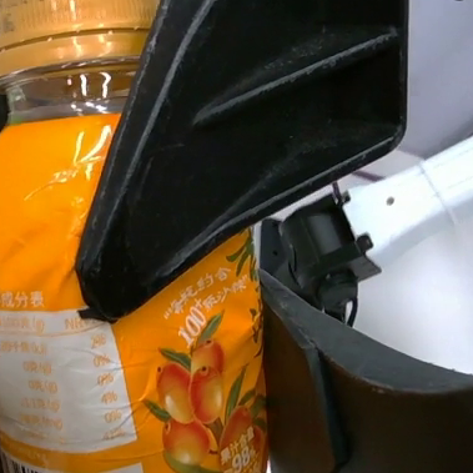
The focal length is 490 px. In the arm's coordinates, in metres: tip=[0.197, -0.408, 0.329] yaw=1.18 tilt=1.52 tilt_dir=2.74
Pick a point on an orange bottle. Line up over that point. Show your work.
Orange bottle: at (134, 416)
Where the gripper would land: (145, 276)
Error right in the picture ≈ -0.008 m
Error up in the picture ≈ -0.051 m
Picture right, in the arm's axes = (cos(yaw), sin(yaw)) = (cos(1.18), sin(1.18)) = (0.381, 0.925)
Picture up, in the arm's axes = (-sin(yaw), cos(yaw)) = (-0.925, 0.381)
Move = error right * picture right + error up * picture up = -0.008 * (0.381, 0.925) + (-0.051) * (-0.925, 0.381) = (0.044, -0.027) m
New position = tip + move = (0.197, -0.408) + (0.044, -0.027) = (0.241, -0.435) m
Length of the move = sqrt(0.044^2 + (-0.027)^2) = 0.052 m
Lined up to begin with (within 0.02 m)? 0.052 >= 0.02, so no
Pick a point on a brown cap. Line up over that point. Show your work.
Brown cap: at (84, 9)
Where the gripper would land: (145, 276)
Error right in the picture ≈ -0.028 m
Error up in the picture ≈ 0.009 m
Picture right, in the arm's axes = (cos(yaw), sin(yaw)) = (cos(1.18), sin(1.18)) = (0.381, 0.925)
Picture up, in the arm's axes = (-sin(yaw), cos(yaw)) = (-0.925, 0.381)
Move = error right * picture right + error up * picture up = -0.028 * (0.381, 0.925) + 0.009 * (-0.925, 0.381) = (-0.019, -0.022) m
New position = tip + move = (0.197, -0.408) + (-0.019, -0.022) = (0.178, -0.430) m
Length of the move = sqrt((-0.019)^2 + (-0.022)^2) = 0.029 m
Lined up to begin with (within 0.02 m)? 0.029 >= 0.02, so no
